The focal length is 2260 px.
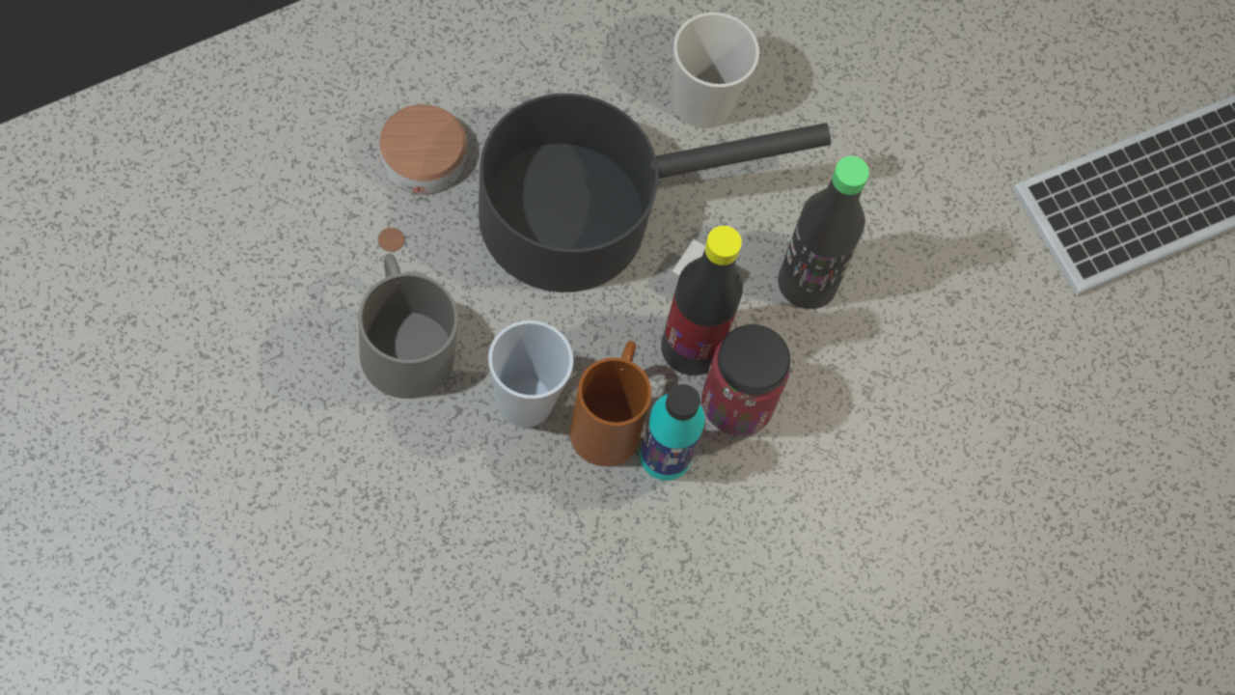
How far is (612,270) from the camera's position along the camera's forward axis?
2.180m

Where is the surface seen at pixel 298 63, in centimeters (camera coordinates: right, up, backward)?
(-31.9, 28.5, -226.6)

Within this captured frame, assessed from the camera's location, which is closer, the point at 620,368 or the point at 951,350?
the point at 620,368

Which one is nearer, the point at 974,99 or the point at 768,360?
the point at 768,360

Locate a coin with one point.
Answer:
[391, 239]

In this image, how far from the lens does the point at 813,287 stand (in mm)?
2164

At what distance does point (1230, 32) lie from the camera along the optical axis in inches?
93.98

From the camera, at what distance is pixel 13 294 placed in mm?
2137

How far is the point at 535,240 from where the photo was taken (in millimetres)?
2207

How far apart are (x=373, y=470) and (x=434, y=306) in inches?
6.51

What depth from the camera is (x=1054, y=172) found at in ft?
7.488

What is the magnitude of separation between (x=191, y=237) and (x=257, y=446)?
0.739 feet

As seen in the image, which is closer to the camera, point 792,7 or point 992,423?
point 992,423

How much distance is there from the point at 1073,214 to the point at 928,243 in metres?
0.149

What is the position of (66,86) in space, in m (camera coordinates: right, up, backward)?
(-0.792, 0.375, -3.249)

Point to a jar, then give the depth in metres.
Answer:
(746,379), 2.050 metres

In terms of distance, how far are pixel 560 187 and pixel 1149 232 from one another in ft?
1.941

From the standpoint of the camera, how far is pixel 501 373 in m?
2.115

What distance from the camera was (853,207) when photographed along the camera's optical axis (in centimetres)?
204.8
